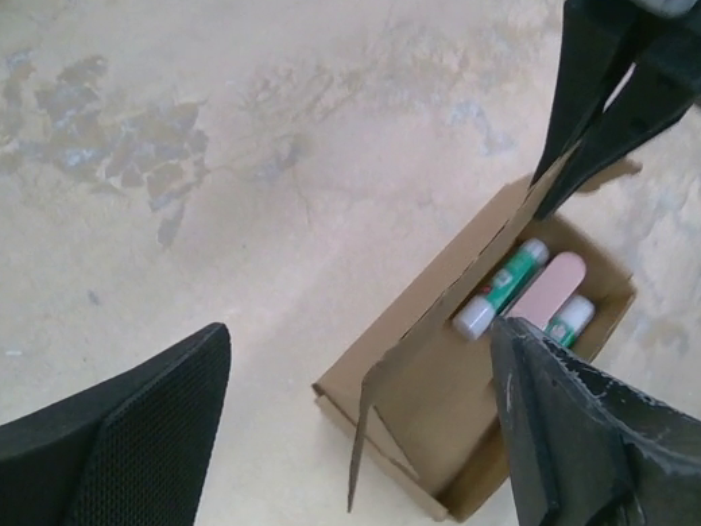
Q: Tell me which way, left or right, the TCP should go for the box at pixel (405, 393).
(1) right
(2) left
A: 1
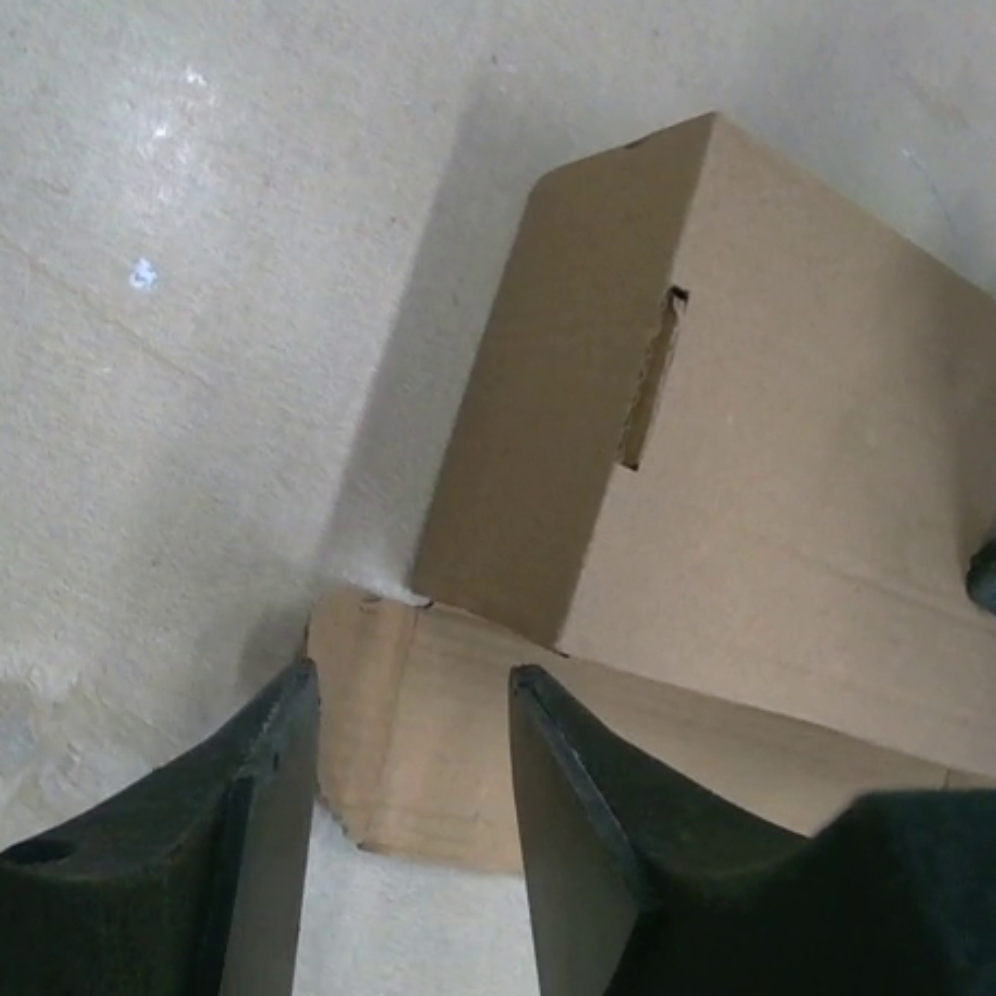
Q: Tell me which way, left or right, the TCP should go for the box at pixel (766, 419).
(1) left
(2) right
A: 2
